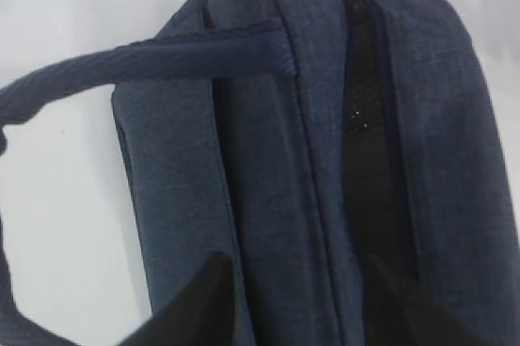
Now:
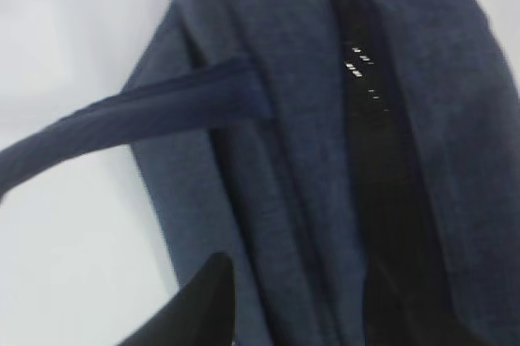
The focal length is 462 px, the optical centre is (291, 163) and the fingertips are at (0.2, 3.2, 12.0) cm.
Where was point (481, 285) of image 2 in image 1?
[446, 269]
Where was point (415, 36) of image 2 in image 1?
[410, 40]
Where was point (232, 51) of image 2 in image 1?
[265, 15]
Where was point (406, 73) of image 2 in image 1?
[400, 70]
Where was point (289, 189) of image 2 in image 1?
[301, 137]
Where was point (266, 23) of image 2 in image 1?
[296, 0]
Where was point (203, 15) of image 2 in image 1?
out of view
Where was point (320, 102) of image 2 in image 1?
[329, 76]
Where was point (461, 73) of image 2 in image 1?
[445, 77]
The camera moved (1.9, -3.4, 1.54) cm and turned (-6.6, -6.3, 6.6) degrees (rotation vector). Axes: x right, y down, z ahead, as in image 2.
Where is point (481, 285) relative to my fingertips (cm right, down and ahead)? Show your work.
Same point in image 1: (446, 269)
Lens distortion: small
With the camera's turn undone = (446, 269) rotated by (6.6, 6.3, -6.6) degrees = (510, 196)
Shift in y = 196 - 285 = -89 px
Pixels from centre = 196 - 163 = 33 px
Depth = (focal length · move down - pixels from centre · move ahead) / shift = (462 · (-3.4) - 33 · 1.54) / (-89) = (-1570.8 - 50.82) / (-89) = -1621.62 / (-89) = 18.2 cm
Right of the camera = (x - centre x) · depth / focal length = (481 - 291) · 18.2 / 462 = 7.5 cm
Down from the camera = (y - centre y) · depth / focal length = (285 - 163) · 18.2 / 462 = 4.8 cm
From the fingertips = (right, down, depth) - fingertips = (7.5, 4.8, 18.2) - (0.2, 3.2, 12.0) = (7.3, 1.6, 6.2) cm
Between the fingers? no
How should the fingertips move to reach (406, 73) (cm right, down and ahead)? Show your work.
Same point in image 1: (400, 70)
Lens distortion: small
With the camera's turn undone = (400, 70) rotated by (6.6, 6.3, -6.6) degrees = (444, -7)
Shift in y = -7 - 73 = -80 px
Pixels from centre = -7 - 163 = -170 px
Depth = (focal length · move down - pixels from centre · move ahead) / shift = (462 · (-3.4) - (-170) · 1.54) / (-80) = (-1570.8 - (-261.8)) / (-80) = -1309 / (-80) = 16.4 cm
Right of the camera = (x - centre x) · depth / focal length = (406 - 291) · 16.4 / 462 = 4.1 cm
Down from the camera = (y - centre y) · depth / focal length = (73 - 163) · 16.4 / 462 = -3.2 cm
From the fingertips = (right, down, depth) - fingertips = (4.1, -3.2, 16.4) - (0.2, 3.2, 12.0) = (3.9, -6.4, 4.4) cm
Between the fingers? no
